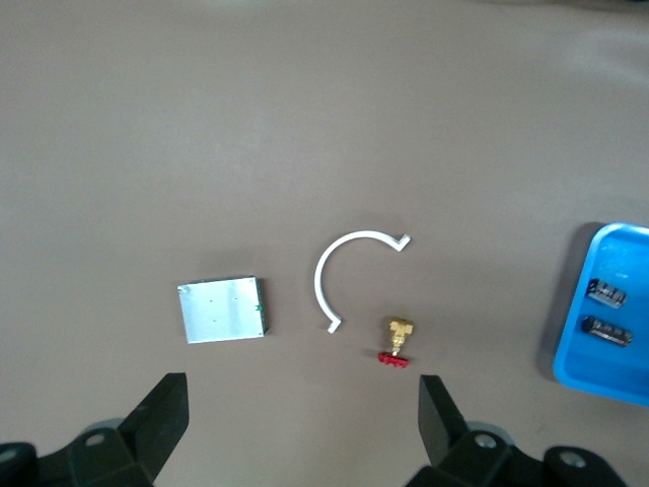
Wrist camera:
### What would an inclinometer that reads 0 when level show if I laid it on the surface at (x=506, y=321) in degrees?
Approximately 0 deg.

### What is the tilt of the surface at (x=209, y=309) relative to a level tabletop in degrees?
Approximately 0 deg.

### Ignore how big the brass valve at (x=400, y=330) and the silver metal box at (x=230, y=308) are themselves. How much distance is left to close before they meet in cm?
Approximately 18.7 cm.

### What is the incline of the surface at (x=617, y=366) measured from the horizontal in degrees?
Approximately 1 deg.

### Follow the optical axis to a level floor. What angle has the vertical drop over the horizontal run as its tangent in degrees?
Approximately 82 deg.

